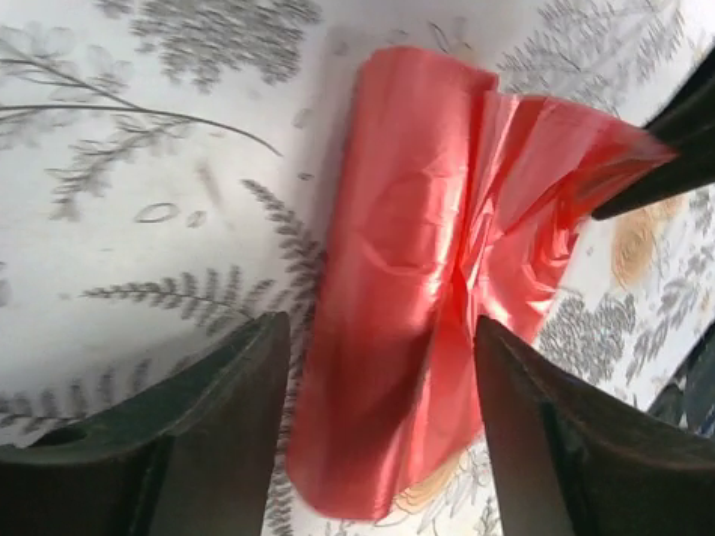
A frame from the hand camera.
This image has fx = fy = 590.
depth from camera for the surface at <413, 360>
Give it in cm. approximately 14.8 cm
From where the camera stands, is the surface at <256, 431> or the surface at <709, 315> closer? the surface at <256, 431>
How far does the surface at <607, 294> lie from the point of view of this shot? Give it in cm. approximately 26.7 cm
